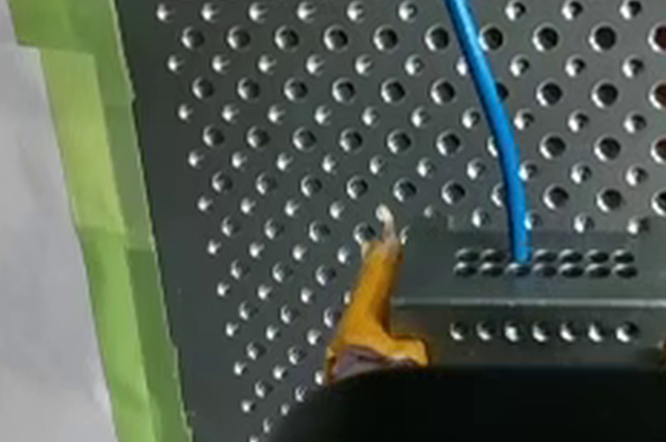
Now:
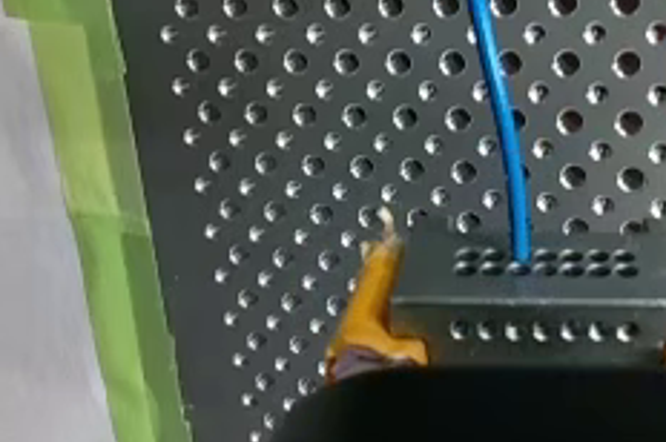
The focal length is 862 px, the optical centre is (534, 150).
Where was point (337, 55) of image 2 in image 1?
[335, 84]
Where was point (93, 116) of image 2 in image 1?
[101, 139]
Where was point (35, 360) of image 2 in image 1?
[40, 369]
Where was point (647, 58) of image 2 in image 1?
[623, 90]
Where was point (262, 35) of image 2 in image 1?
[265, 66]
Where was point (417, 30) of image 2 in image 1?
[411, 61]
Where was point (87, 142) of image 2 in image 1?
[95, 163]
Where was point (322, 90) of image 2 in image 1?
[321, 116]
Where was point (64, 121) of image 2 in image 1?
[73, 144]
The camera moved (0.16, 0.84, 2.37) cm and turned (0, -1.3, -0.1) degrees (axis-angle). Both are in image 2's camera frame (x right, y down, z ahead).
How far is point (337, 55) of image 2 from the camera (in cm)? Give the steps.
In image 1: (335, 84)
Lens distortion: small
Corrected for the turn = (335, 84) rotated by (0, 1.3, 0.1) degrees = (356, 84)
Parallax in y = 84 - 55 = 29 px
Pixels from centre = 84 - 150 = -66 px
Depth = (focal length × move down - pixels from centre × move ahead) / parallax = (862 × 0.84 - (-66) × 2.37) / 29 = (724.08 - (-156.42)) / 29 = 880.5 / 29 = 30.4 cm
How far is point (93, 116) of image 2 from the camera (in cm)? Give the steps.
In image 1: (101, 139)
Lens distortion: small
Corrected for the turn = (101, 139) rotated by (0, 1.3, 0.1) degrees = (125, 138)
Parallax in x = 125 - 93 = 32 px
Pixels from centre = 125 - 534 = -409 px
Depth = (focal length × move right - pixels from centre × move ahead) / parallax = (862 × 0.16 - (-409) × 2.37) / 32 = (137.92 - (-969.33)) / 32 = 1107.25 / 32 = 34.6 cm
